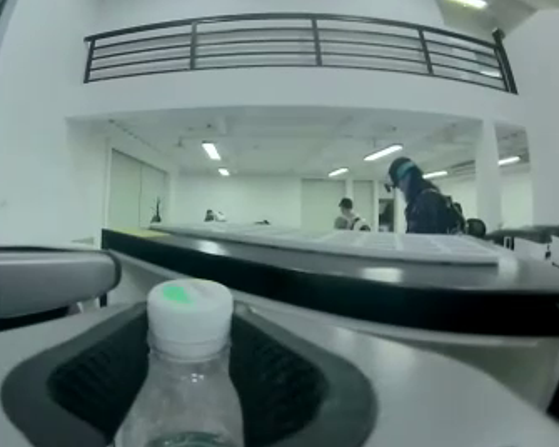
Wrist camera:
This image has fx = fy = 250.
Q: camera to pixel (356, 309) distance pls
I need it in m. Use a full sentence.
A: Pixel (356, 309) is at a depth of 0.14 meters.
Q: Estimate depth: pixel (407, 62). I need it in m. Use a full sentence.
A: Pixel (407, 62) appears at a camera distance of 2.97 meters.
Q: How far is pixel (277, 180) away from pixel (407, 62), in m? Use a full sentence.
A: Pixel (407, 62) lies at a distance from pixel (277, 180) of about 4.67 meters.
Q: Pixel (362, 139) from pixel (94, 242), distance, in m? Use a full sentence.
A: The vector from pixel (362, 139) to pixel (94, 242) has a length of 4.84 meters.
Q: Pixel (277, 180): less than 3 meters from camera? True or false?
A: false
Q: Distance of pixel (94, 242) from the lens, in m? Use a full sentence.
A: The depth of pixel (94, 242) is 3.33 meters.
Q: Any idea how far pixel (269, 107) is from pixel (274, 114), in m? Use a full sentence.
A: The 3D distance between pixel (269, 107) and pixel (274, 114) comes to 0.22 meters.
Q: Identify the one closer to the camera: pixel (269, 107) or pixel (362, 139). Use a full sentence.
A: Of pixel (269, 107) and pixel (362, 139), nearest the camera position is pixel (269, 107).
